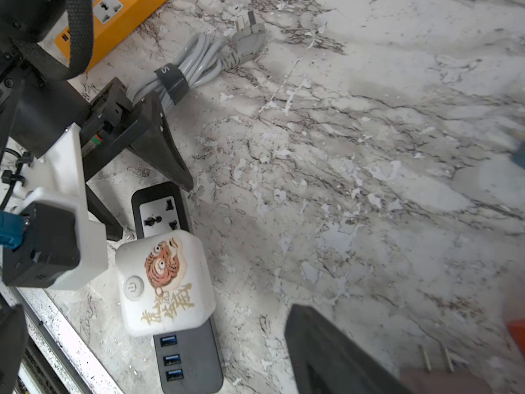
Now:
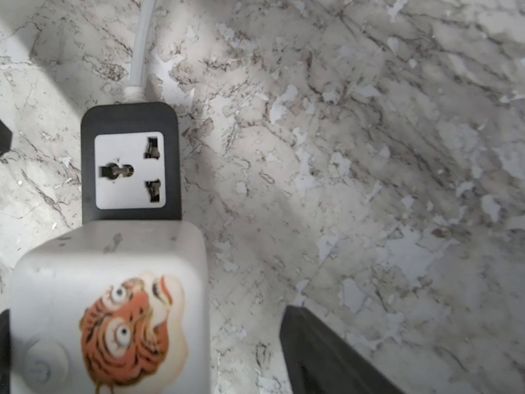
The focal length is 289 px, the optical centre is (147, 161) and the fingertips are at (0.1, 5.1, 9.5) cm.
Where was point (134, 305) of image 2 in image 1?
[163, 251]
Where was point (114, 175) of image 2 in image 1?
[152, 223]
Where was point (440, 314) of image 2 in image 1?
[367, 272]
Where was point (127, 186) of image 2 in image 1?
[159, 227]
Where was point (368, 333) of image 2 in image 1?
[327, 295]
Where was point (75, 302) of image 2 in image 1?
[141, 256]
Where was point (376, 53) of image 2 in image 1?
[283, 132]
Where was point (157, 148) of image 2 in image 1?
[172, 204]
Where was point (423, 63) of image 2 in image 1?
[310, 131]
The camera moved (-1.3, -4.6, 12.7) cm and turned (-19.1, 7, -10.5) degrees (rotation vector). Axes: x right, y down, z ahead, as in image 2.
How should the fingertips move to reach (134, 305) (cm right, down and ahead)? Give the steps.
In image 1: (163, 251)
Lens distortion: small
With the camera's turn undone = (163, 251) rotated by (19.1, -7, 10.5) degrees = (120, 151)
Parallax in y = 151 - 305 = -154 px
Pixels from centre = 151 - 161 = -10 px
Depth = (focal length * move down - pixels from centre * move ahead) / parallax = (289 * (-4.6) - (-10) * 12.7) / (-154) = (-1329.4 - (-127)) / (-154) = -1202.4 / (-154) = 7.8 cm
Right of the camera ≈ -0.4 cm
Down from the camera ≈ 3.6 cm
Offset = (right, down, depth) - fingertips = (-0.4, 3.6, 7.8) - (0.1, 5.1, 9.5) = (-0.5, -1.5, -1.7) cm
Is that point where the fingertips would close? no
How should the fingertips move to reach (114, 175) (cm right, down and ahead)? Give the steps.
In image 1: (152, 223)
Lens distortion: small, but non-square pixels can throw off triangulation
Depth ≈ 13.7 cm
Right of the camera = (x - centre x) * depth / focal length = (114 - 147) * 13.7 / 289 = -1.6 cm
Down from the camera = (y - centre y) * depth / focal length = (175 - 161) * 13.7 / 289 = 0.7 cm
Offset = (right, down, depth) - fingertips = (-1.6, 0.7, 13.7) - (0.1, 5.1, 9.5) = (-1.7, -4.4, 4.2) cm
Is that point where the fingertips would close? no
